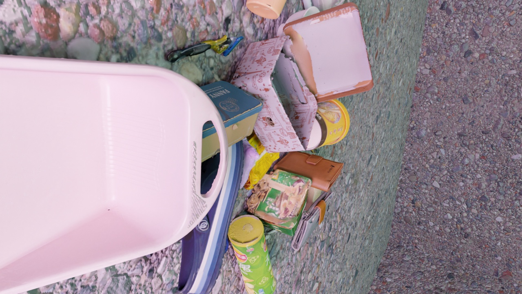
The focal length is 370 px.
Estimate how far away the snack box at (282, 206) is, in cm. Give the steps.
Opposite edges: (289, 172), (268, 227)
Actual span ≈ 12.6 cm
Span in the image = √((289 − 268)² + (227 − 172)²) = 59 px
Distance = focal length × actual span / span in the image = 370 × 12.6 / 59 = 79.0 cm
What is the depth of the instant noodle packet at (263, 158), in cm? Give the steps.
Opposite edges: (277, 152), (246, 189)
Actual span ≈ 9.4 cm
Span in the image = √((277 − 246)² + (189 − 152)²) = 48 px
Distance = focal length × actual span / span in the image = 370 × 9.4 / 48 = 72.5 cm
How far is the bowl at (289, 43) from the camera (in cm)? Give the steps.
Opposite edges: (314, 6), (286, 55)
Actual span ≈ 11.2 cm
Span in the image = √((314 − 286)² + (55 − 6)²) = 56 px
Distance = focal length × actual span / span in the image = 370 × 11.2 / 56 = 74.0 cm
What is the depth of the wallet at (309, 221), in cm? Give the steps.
Opposite edges: (331, 193), (291, 244)
Actual span ≈ 15.0 cm
Span in the image = √((331 − 291)² + (244 − 193)²) = 65 px
Distance = focal length × actual span / span in the image = 370 × 15.0 / 65 = 85.4 cm
